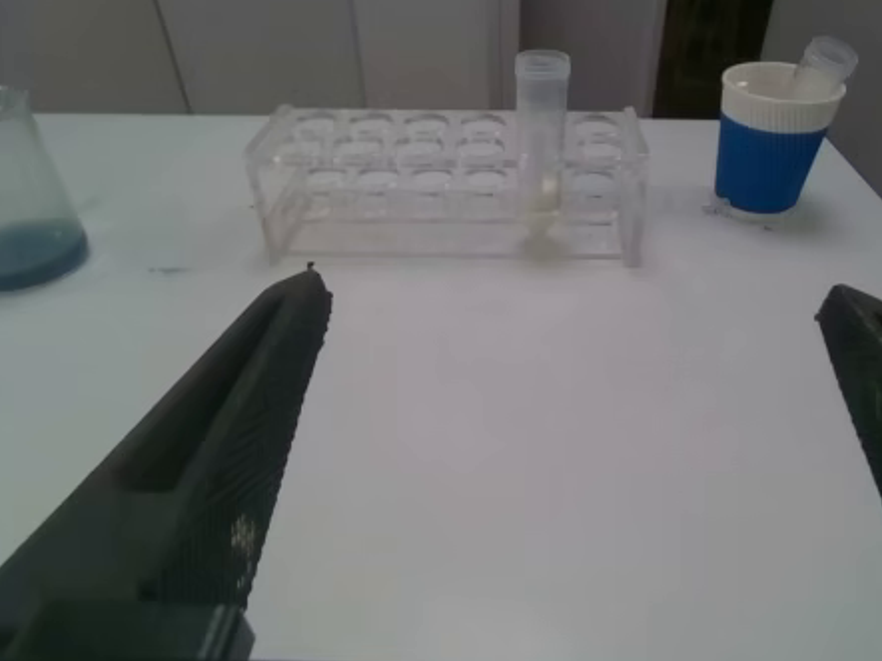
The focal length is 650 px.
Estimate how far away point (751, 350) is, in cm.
34.9
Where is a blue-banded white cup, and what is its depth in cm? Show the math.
Position in the image: (775, 124)
Edge pixels: (774, 214), (785, 65)
Span in pixels = √((785 − 774)² + (214 − 65)²) = 149 px
Real span ≈ 10.2 cm
Depth = focal length × real span / span in pixels = 650 × 10.2 / 149 = 44.5 cm
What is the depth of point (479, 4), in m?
1.020
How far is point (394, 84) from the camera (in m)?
1.280
